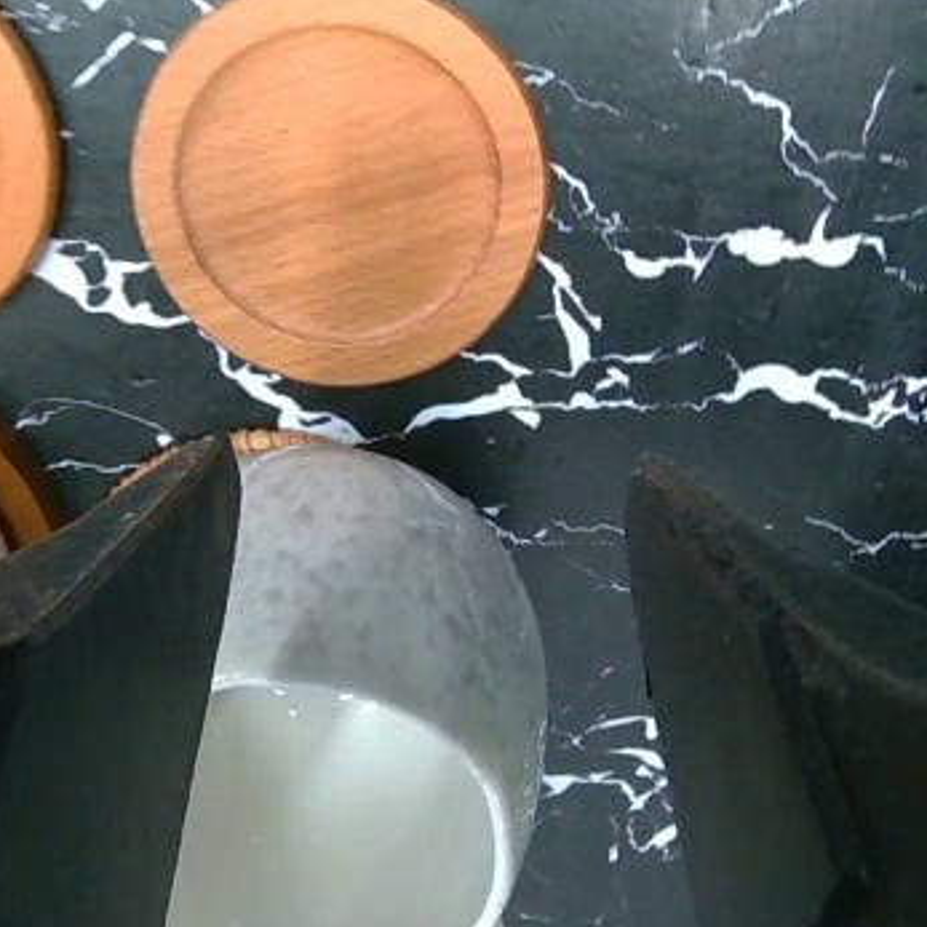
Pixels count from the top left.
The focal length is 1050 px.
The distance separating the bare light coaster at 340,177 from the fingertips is 94 mm.
